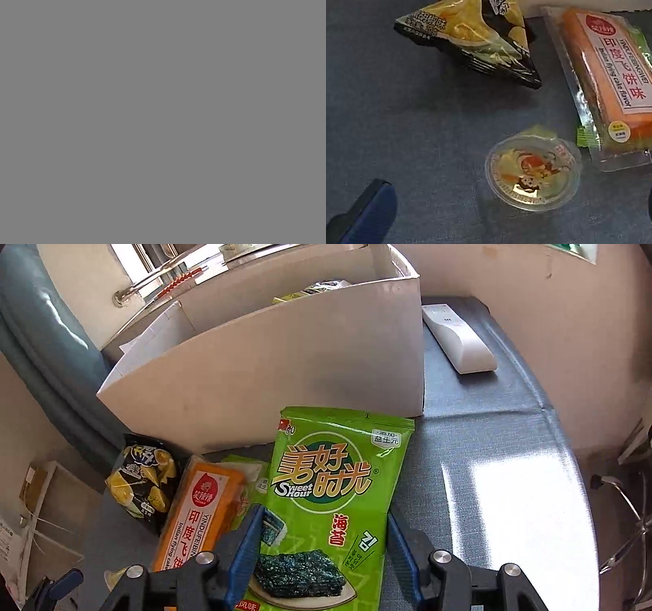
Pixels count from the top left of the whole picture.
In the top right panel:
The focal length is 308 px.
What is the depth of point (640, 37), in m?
0.265
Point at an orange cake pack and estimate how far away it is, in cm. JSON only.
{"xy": [617, 76], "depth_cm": 20.1}
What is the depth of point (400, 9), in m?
0.271
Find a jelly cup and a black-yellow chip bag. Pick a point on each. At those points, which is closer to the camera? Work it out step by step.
Jelly cup: pixel (533, 172), depth ~ 15.5 cm
Black-yellow chip bag: pixel (475, 32), depth ~ 18.7 cm
Compare the depths: 15.5 < 18.7
Closer: jelly cup
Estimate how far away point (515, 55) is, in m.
0.200
